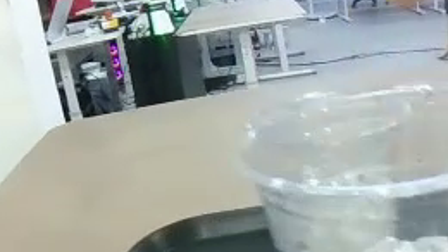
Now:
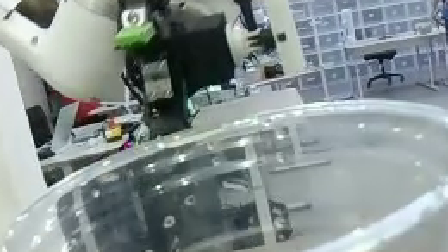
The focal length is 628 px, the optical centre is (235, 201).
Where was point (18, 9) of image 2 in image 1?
out of view
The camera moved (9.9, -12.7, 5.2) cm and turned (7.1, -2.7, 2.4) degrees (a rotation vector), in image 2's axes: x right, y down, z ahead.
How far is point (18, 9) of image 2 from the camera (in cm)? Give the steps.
Same point in image 1: out of view, so can't triangulate
Estimated depth ≈ 66.3 cm
